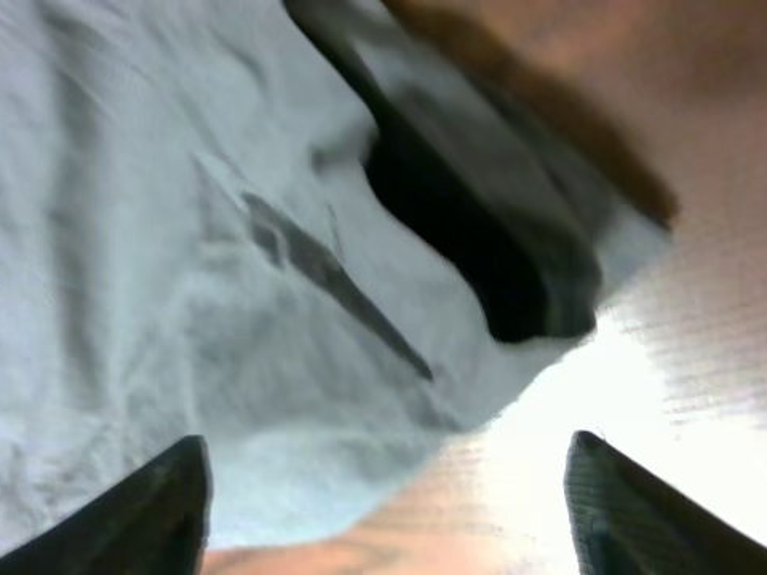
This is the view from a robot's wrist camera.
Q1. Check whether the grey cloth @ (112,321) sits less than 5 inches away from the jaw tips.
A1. No

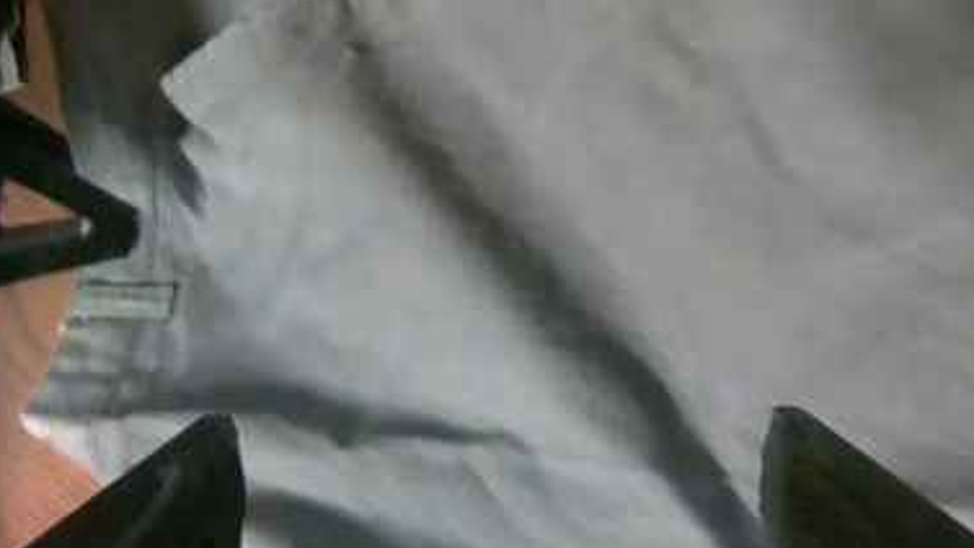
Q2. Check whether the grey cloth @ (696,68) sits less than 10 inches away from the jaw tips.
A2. Yes

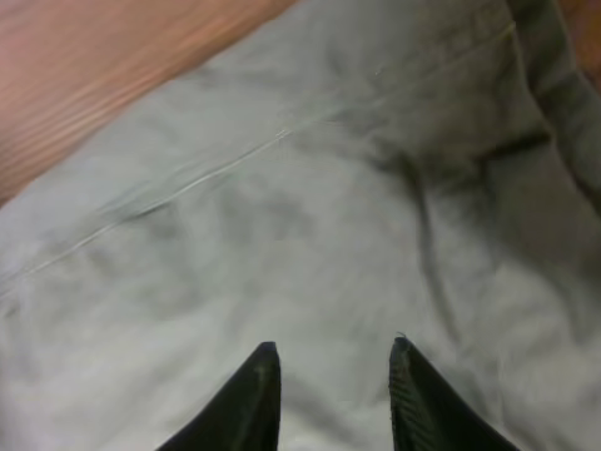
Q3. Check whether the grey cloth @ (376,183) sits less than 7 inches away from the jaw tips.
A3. Yes

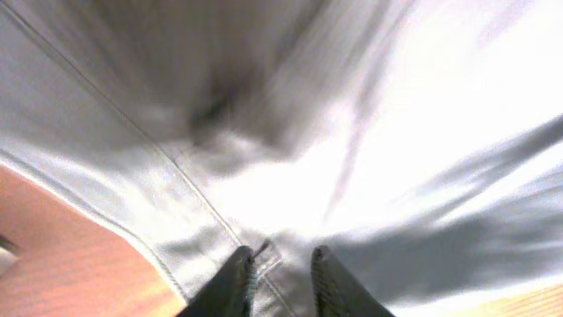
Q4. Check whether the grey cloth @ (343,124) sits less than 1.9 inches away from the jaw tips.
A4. No

